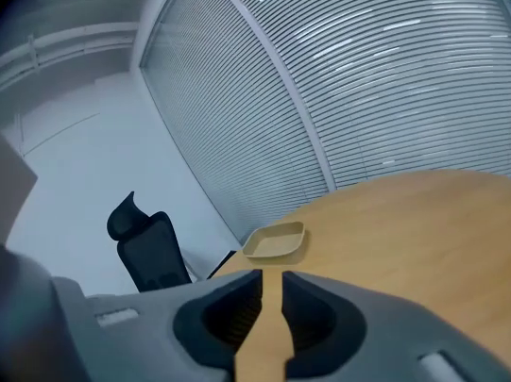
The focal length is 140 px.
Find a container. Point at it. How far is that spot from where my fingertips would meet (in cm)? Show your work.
Where the fingertips would meet: pixel (258, 270), depth ≈ 10.7 cm
Container: pixel (274, 240), depth ≈ 45.7 cm
Forward = object depth - fingertip depth = 45.7 - 10.7 = 35.0 cm
Right of the fingertips ≈ 3.0 cm
Down from the fingertips ≈ 7.1 cm
Straight-line distance = √(forward² + right² + down²) = √(35.0² + 3.0² + 7.1²) = 35.8 cm
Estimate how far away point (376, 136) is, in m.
0.49
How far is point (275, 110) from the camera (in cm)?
64.8
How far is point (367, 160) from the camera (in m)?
0.56
